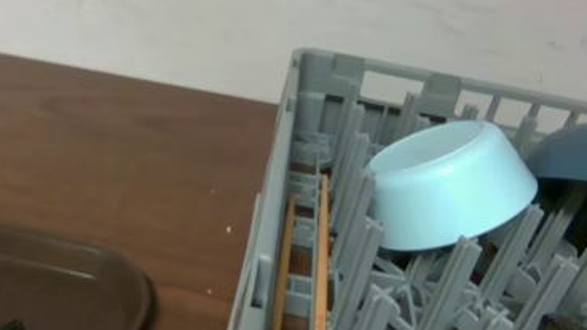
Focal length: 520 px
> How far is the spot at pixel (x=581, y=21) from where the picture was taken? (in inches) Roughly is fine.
22in
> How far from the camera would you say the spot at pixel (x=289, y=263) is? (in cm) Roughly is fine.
36cm
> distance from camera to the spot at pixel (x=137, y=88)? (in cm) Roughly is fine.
59cm
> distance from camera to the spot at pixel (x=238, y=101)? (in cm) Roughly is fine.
61cm
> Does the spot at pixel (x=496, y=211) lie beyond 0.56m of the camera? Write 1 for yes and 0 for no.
0
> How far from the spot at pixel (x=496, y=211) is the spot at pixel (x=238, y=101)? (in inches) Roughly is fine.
14in
